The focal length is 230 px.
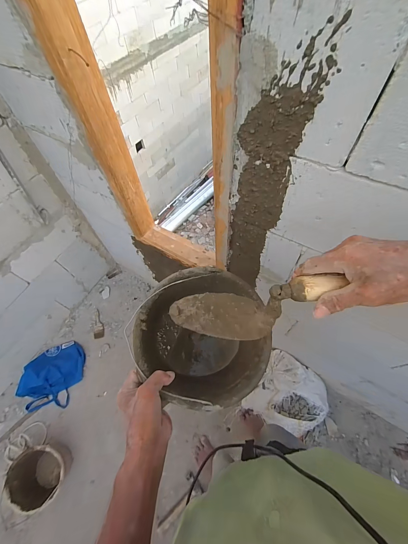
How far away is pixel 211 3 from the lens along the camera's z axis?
0.297 metres

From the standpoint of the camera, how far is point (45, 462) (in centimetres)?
120.6

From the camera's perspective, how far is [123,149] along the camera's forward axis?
2.508 feet

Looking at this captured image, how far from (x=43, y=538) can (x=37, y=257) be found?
1.375 m

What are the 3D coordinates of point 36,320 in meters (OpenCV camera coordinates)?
(-0.986, 0.289, 1.386)

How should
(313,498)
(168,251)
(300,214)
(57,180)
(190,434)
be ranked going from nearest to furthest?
1. (313,498)
2. (300,214)
3. (168,251)
4. (57,180)
5. (190,434)

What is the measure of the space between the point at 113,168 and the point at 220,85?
0.515 metres

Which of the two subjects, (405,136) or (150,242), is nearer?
(405,136)

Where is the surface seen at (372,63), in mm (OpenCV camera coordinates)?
(194, -240, 271)

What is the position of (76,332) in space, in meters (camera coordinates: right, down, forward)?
(-0.845, 0.402, 1.561)

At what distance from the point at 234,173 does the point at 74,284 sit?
4.652 ft

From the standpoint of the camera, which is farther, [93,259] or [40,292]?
[93,259]

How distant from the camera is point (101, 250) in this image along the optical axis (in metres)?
1.609

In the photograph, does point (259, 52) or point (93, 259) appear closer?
point (259, 52)

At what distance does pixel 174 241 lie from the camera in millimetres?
1034

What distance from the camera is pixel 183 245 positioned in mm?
1011

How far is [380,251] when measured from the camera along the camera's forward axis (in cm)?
23.2

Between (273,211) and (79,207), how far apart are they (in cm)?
117.3

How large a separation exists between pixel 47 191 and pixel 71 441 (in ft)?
4.518

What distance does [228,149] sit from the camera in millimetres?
448

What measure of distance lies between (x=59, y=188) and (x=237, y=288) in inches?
45.41

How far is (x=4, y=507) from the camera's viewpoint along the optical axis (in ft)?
3.416

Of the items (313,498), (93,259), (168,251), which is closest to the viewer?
(313,498)
